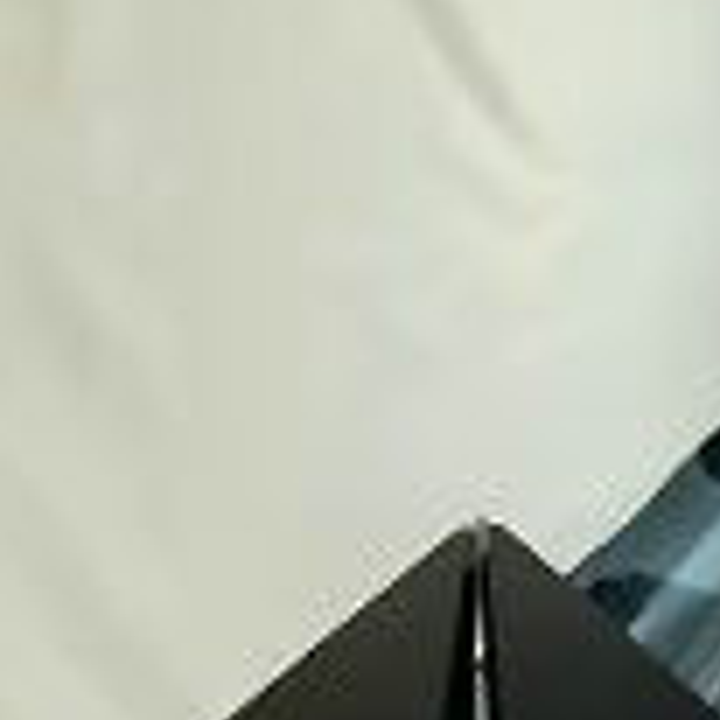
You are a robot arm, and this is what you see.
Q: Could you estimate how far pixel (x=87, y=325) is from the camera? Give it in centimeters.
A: Maybe 37.3cm.
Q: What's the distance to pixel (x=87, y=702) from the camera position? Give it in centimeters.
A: 40.0cm.
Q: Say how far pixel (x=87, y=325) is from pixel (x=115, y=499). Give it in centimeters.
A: It comes to 4.5cm.
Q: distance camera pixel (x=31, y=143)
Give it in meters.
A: It's about 0.348m away.
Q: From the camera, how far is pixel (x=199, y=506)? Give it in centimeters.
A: Depth: 42.2cm.
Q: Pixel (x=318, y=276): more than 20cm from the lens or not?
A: Yes
